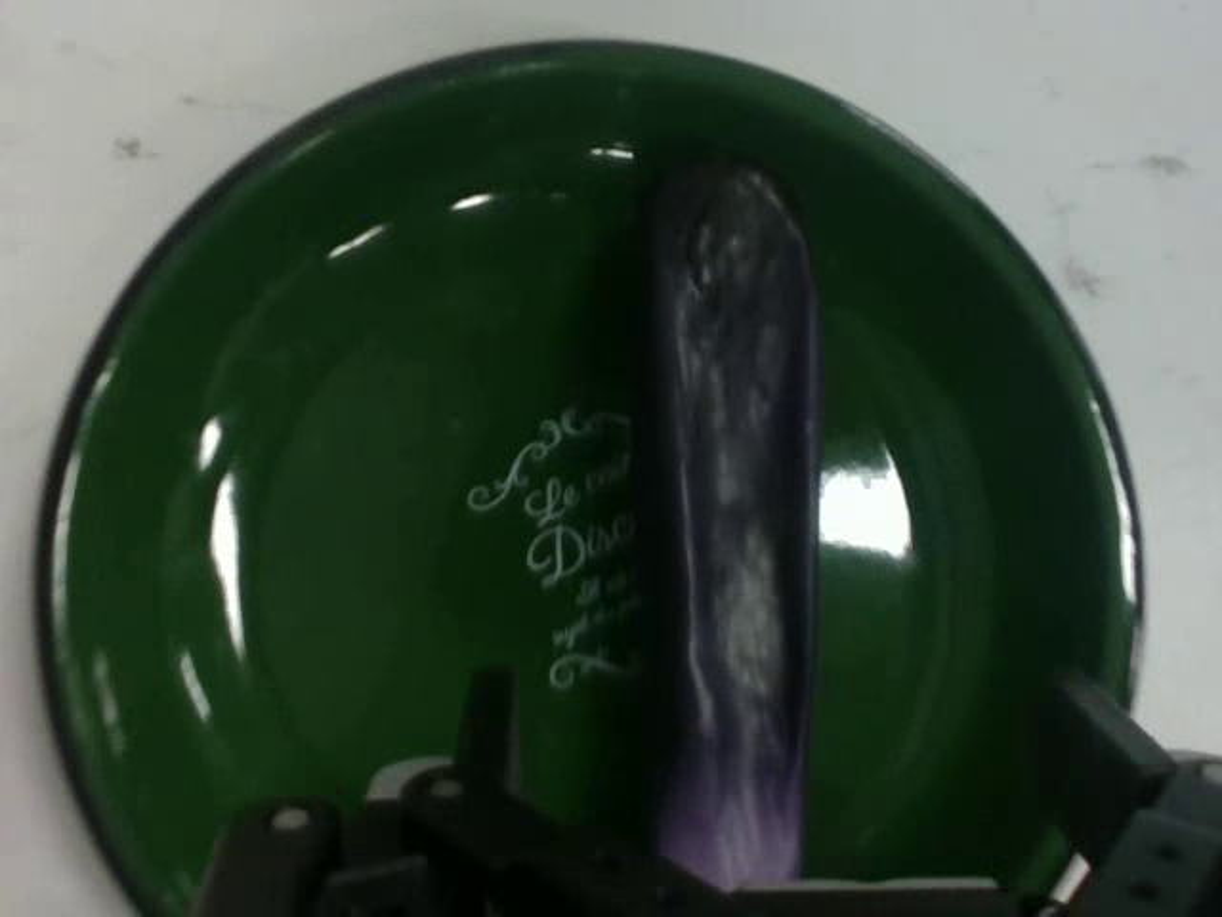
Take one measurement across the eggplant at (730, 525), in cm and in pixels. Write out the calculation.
True span ≈ 3.1 cm
Endpoints: (665, 525), (816, 525)
Span in the image = 816 − 665 = 151 px
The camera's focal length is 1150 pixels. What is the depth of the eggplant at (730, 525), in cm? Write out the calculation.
Depth = focal length × true span / span in the image = 1150 × 3.1 / 151 = 23.6 cm
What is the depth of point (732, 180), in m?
0.26
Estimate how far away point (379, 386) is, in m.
0.26
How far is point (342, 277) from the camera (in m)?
0.26
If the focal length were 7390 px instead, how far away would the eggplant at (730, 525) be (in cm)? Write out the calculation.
Depth = focal length × true span / span in the image = 7390 × 3.1 / 151 = 151.7 cm
